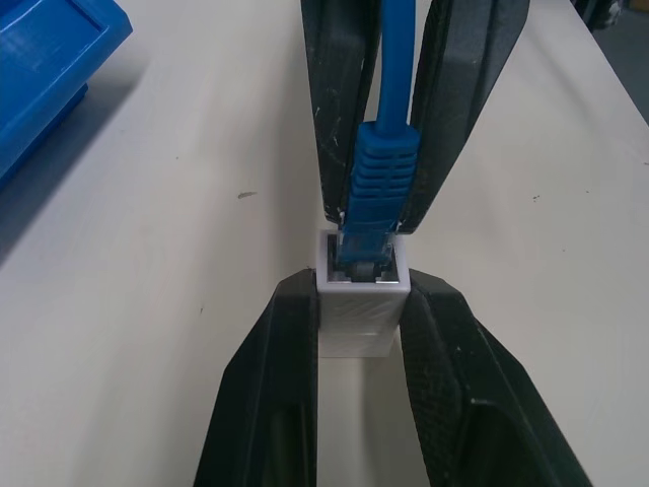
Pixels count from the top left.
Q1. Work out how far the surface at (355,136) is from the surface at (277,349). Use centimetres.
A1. 3.8

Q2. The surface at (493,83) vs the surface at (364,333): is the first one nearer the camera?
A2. yes

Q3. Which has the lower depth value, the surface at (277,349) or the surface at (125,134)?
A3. surface at (277,349)

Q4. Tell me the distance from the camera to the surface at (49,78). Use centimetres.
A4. 13.9

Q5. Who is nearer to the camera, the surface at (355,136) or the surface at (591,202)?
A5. surface at (355,136)

